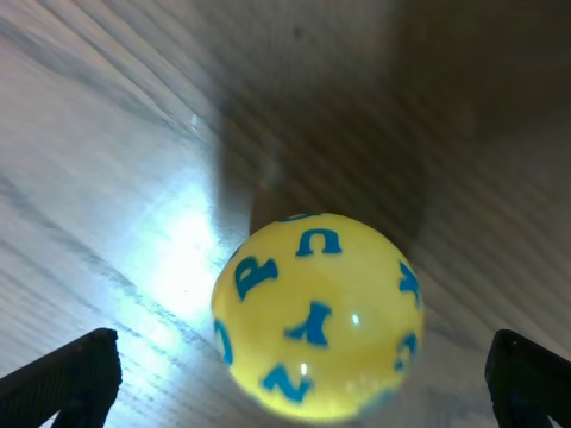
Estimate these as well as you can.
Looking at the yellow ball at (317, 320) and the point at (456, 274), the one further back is the point at (456, 274).
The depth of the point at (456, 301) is 16cm.
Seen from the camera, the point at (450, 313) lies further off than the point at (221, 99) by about 2cm.
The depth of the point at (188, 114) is 14cm.
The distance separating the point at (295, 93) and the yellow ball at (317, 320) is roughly 8cm.
